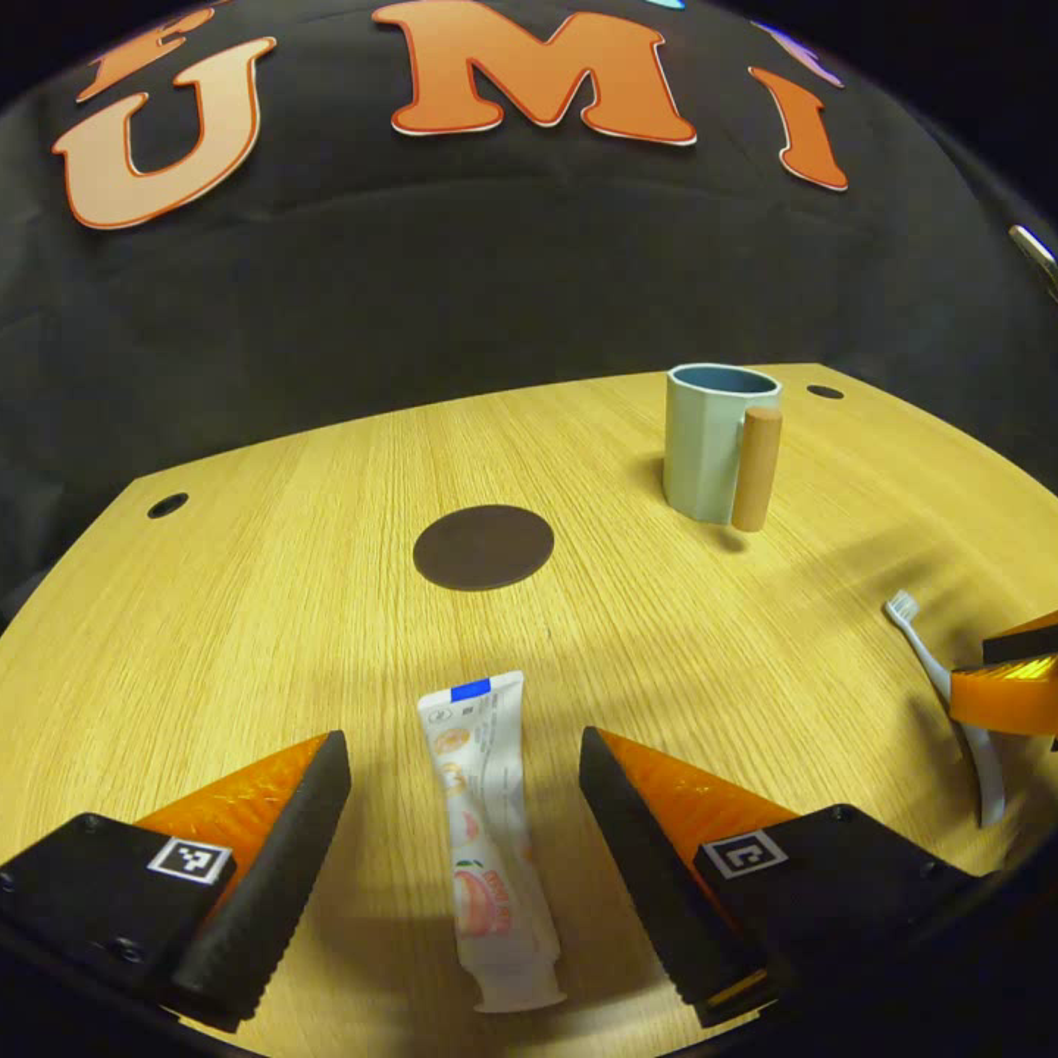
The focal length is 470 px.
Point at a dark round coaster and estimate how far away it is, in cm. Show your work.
Location: (484, 545)
Edges: (413, 559), (552, 536)
Size in the image = √((552 − 413)² + (559 − 536)²) = 141 px
Actual size ≈ 9.9 cm
Depth = focal length × actual size / size in the image = 470 × 9.9 / 141 = 33.0 cm
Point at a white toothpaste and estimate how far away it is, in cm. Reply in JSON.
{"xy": [470, 714], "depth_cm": 19.2}
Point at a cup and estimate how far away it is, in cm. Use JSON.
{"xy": [713, 391], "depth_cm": 24.8}
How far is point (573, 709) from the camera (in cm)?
20.5
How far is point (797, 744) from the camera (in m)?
0.156
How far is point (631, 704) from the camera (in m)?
0.201
